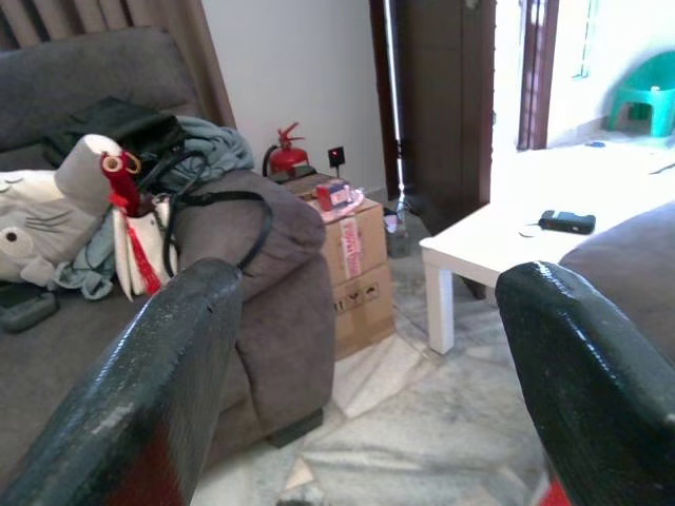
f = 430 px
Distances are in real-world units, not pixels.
- distance between point (32, 173) and point (601, 380): 1050 millimeters
- depth order point (359, 376) vs point (463, 425) - farther: point (359, 376)
- point (393, 356) to point (349, 240) straight line: 372 millimeters
